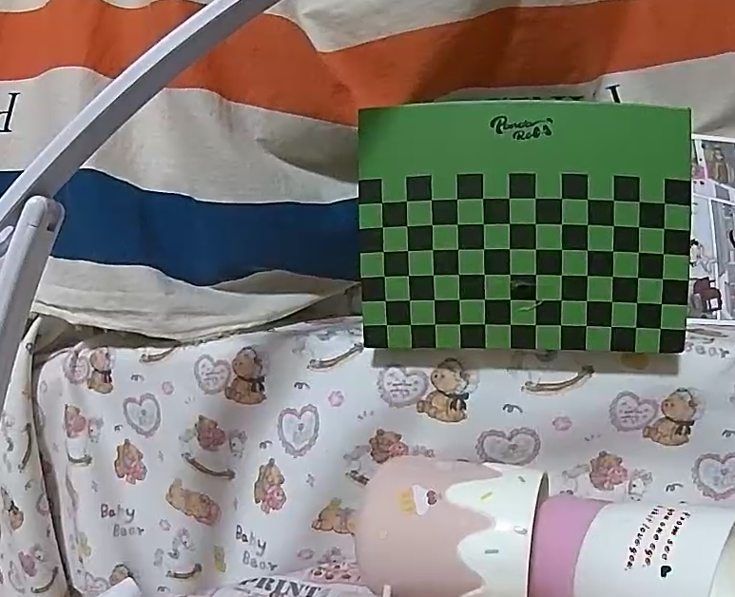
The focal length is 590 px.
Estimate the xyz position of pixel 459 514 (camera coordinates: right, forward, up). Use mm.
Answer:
(43, 261, -102)

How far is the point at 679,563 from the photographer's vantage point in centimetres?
20.2

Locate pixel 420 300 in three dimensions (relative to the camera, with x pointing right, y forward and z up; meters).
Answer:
(0.028, 0.309, -0.001)

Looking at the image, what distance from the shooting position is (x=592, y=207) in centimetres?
27.8

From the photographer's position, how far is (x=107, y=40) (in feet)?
1.23

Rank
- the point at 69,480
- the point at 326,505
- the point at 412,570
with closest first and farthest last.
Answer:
the point at 412,570 → the point at 326,505 → the point at 69,480

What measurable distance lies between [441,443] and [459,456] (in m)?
0.01

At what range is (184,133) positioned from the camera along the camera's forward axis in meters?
0.37

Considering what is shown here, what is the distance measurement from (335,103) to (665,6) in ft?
0.89

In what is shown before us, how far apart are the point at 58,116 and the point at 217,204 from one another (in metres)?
0.15

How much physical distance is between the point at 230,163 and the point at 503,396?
0.756 feet

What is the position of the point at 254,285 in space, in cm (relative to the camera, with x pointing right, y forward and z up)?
(-8.0, 41.1, 1.1)

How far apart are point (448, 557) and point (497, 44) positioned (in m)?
0.33

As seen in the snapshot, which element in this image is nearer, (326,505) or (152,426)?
(326,505)

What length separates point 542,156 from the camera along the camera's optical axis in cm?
28.1

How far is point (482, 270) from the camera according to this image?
297mm

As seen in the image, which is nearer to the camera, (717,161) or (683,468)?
(683,468)

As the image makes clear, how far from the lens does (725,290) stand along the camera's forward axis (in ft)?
1.20

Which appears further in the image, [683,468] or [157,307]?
[157,307]

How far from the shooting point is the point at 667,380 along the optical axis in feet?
0.95

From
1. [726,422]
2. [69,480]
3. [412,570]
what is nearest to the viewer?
[412,570]

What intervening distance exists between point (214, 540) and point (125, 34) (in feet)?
1.22

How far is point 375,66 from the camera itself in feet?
1.24
